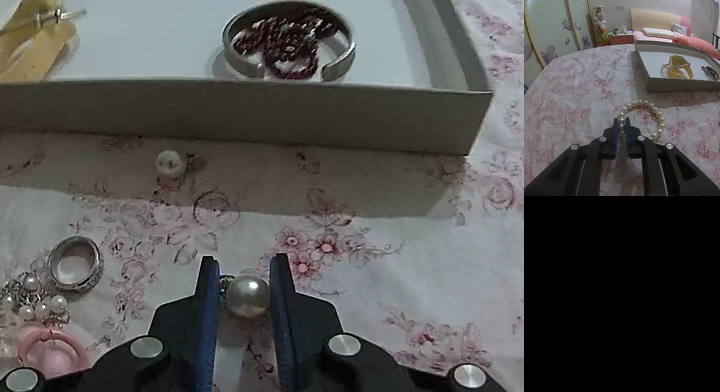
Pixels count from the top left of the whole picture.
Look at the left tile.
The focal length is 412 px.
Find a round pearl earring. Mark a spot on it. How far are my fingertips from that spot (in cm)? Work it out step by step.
Where the fingertips would meet: at (249, 278), depth ≈ 12.9 cm
Round pearl earring: at (245, 296), depth ≈ 11.7 cm
Ahead = object depth − fingertip depth = 11.7 − 12.9 = -1.2 cm
Right of the fingertips ≈ -0.1 cm
Down from the fingertips ≈ 0.2 cm
Total distance = √(ahead² + right² + down²) = √((-1.2)² + (-0.1)² + 0.2²) = 1.2 cm
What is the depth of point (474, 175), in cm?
14.8
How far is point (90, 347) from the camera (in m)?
0.117
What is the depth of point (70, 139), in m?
0.179
